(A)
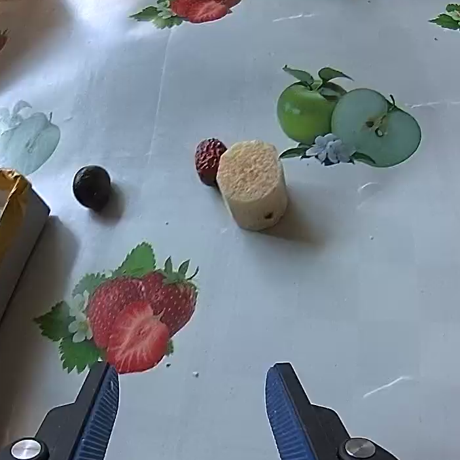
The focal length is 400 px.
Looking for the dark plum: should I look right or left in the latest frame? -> left
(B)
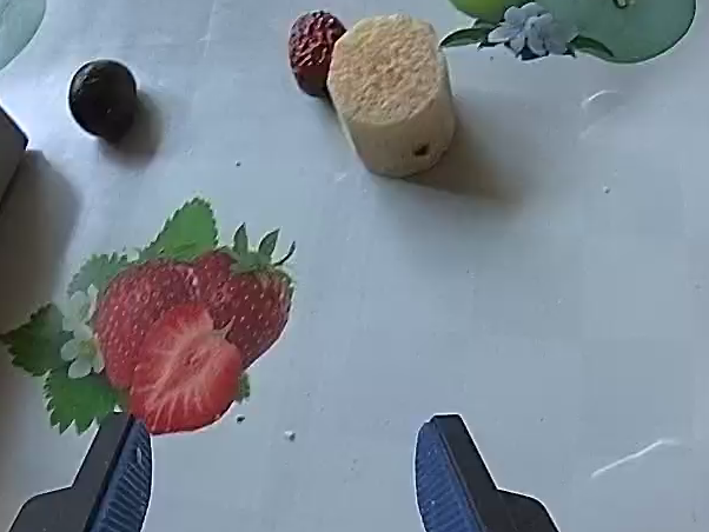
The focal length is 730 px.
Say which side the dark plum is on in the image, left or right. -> left
